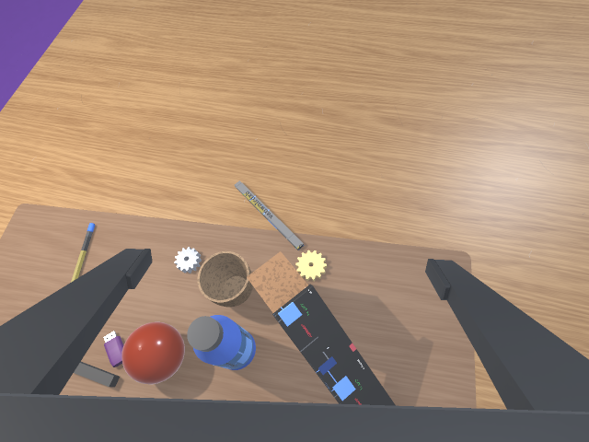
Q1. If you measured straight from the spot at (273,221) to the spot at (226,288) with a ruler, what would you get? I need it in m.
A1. 0.108

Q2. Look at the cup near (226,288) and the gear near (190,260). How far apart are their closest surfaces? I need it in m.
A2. 0.036

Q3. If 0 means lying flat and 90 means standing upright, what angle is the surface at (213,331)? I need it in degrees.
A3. 0

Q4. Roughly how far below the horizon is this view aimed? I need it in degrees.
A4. 64

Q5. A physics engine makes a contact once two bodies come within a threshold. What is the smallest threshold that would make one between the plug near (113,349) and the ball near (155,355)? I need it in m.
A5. 0.021

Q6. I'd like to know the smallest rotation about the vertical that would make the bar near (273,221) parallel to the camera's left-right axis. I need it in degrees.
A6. 48

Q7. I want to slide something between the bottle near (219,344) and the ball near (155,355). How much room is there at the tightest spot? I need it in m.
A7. 0.030

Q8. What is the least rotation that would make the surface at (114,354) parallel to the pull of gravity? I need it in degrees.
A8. 89

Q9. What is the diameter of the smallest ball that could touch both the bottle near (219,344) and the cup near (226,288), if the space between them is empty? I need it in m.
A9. 0.019

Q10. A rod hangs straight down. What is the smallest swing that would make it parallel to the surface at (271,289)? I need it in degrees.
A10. 90

